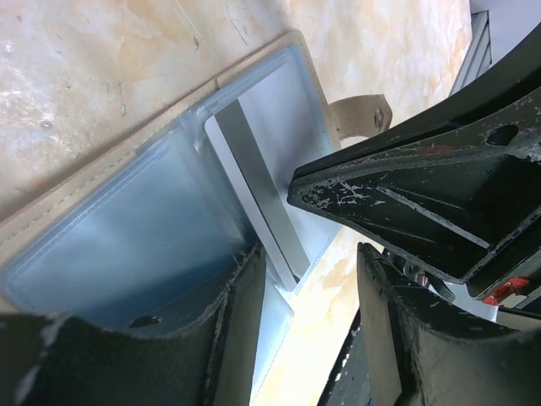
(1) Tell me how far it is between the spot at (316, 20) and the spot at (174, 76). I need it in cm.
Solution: 9.2
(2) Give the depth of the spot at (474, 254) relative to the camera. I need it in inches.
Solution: 5.3
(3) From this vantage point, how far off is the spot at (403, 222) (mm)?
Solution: 146
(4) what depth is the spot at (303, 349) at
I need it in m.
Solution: 0.193
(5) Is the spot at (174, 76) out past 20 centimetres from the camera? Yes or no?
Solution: No
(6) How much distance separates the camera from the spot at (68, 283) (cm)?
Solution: 10.2
